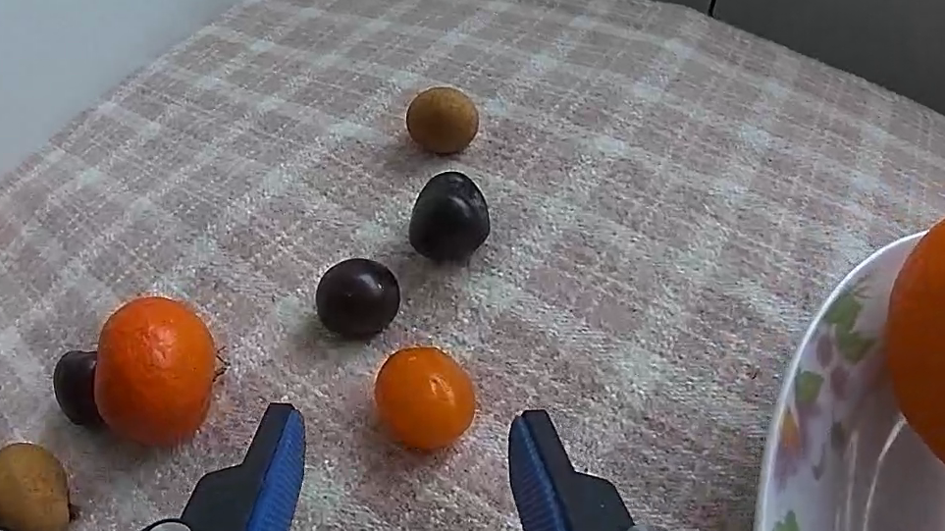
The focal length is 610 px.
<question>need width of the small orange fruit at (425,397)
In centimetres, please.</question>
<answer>Measured across, the small orange fruit at (425,397) comes to 2.6 cm.</answer>
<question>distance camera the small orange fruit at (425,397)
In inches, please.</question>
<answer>The small orange fruit at (425,397) sits 5.5 in from the camera.</answer>
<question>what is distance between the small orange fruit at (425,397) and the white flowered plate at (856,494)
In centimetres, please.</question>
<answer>In the real scene, the small orange fruit at (425,397) and the white flowered plate at (856,494) are separated by 10.9 cm, point to point.</answer>
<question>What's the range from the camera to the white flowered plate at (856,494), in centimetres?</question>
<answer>The camera is separated from the white flowered plate at (856,494) by 10.4 cm.</answer>
